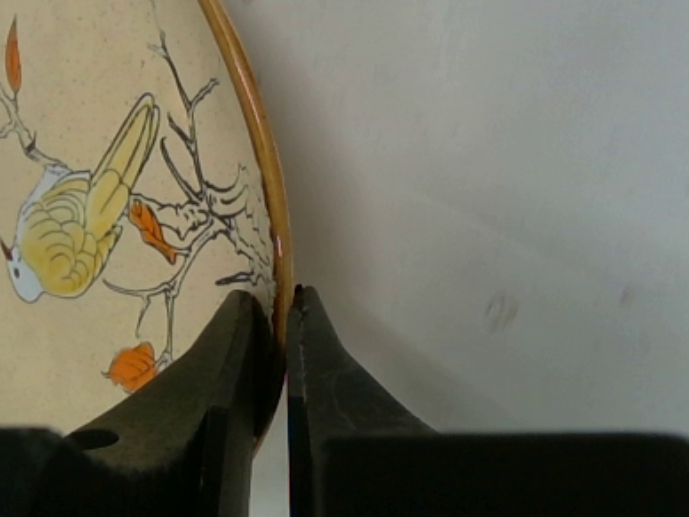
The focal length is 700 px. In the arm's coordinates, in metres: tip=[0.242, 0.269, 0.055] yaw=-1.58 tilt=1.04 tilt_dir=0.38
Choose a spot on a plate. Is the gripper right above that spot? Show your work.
Plate: pixel (87, 176)
Spot straight below the gripper: (277, 307)
Gap right in the picture ≈ -0.064 m
Gap up in the picture ≈ 0.032 m
Picture right, in the arm's axes = (cos(yaw), sin(yaw)) = (cos(-1.58), sin(-1.58)) = (-0.009, -1.000)
Picture up, in the arm's axes = (-sin(yaw), cos(yaw)) = (1.000, -0.009)
Move = gap right · picture right + gap up · picture up = -0.064 · (-0.009, -1.000) + 0.032 · (1.000, -0.009) = (0.033, 0.064) m
Target = tip + move = (0.242, 0.269) + (0.033, 0.064) = (0.275, 0.333) m
Distance to move = √(0.033² + 0.064²) = 0.072 m
Lined up (within 0.02 m)? 0.072 ≥ 0.02, so no
